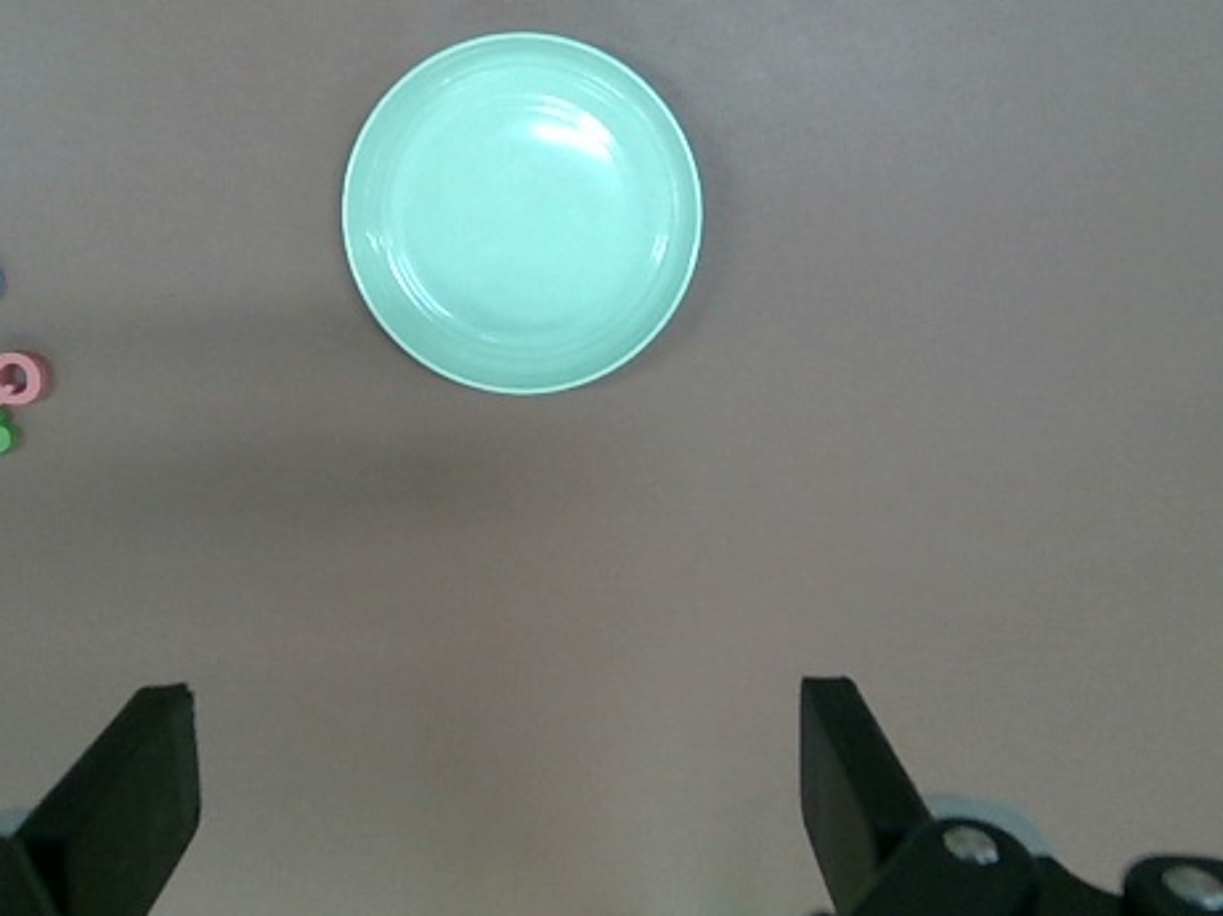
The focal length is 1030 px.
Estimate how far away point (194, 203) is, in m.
0.592
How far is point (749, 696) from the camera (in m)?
0.633
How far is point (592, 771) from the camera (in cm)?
64.3
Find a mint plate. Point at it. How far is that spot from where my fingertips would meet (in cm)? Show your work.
Where the fingertips would meet: at (498, 699), depth ≈ 16.4 cm
Mint plate: at (521, 211), depth ≈ 58.6 cm
Forward = object depth − fingertip depth = 58.6 − 16.4 = 42.2 cm
Right of the fingertips ≈ -1.5 cm
Down from the fingertips ≈ -12.5 cm
Straight-line distance = √(forward² + right² + down²) = √(42.2² + (-1.5)² + (-12.5)²) = 44.0 cm
